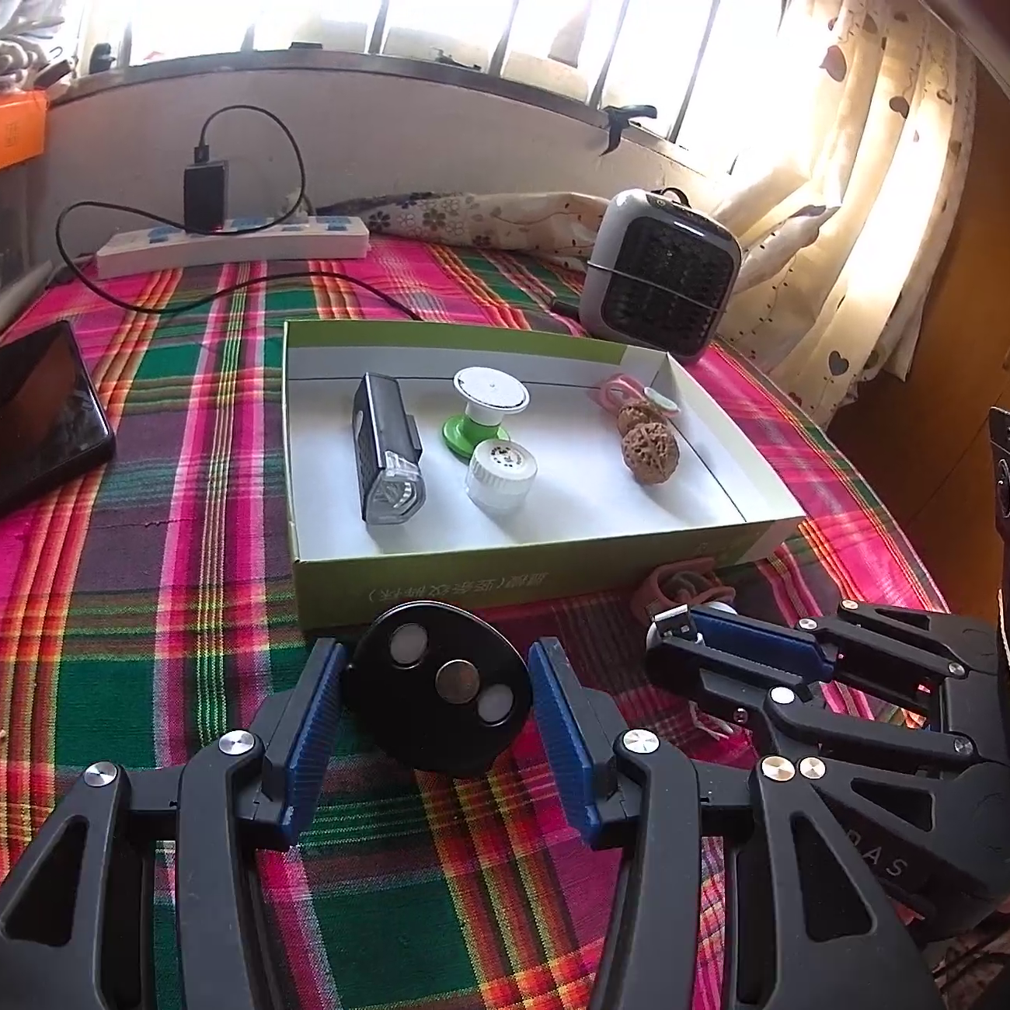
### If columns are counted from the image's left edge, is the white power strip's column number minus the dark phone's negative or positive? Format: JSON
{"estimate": "positive"}

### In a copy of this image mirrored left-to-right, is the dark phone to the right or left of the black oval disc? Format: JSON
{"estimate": "right"}

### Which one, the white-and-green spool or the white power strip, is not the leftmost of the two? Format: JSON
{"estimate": "the white-and-green spool"}

